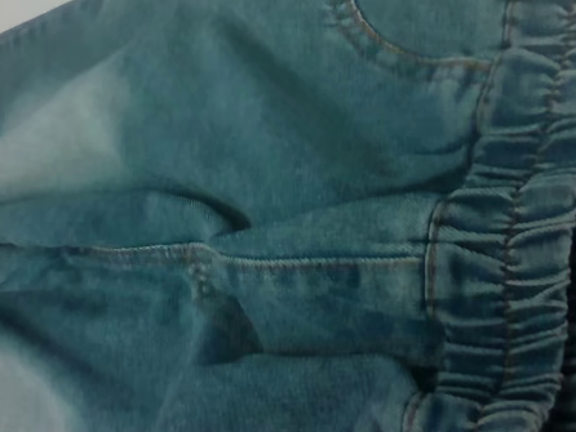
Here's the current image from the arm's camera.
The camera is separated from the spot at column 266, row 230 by 305 mm.
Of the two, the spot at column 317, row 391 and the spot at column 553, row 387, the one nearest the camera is the spot at column 553, row 387.
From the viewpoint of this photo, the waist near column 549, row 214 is 255 mm away.
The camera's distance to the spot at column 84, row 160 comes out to 426 mm.
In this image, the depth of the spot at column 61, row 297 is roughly 414 mm.
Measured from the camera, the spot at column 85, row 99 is 427 mm away.
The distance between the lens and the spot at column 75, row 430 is 382 mm.
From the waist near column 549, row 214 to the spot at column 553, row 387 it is 54 mm.
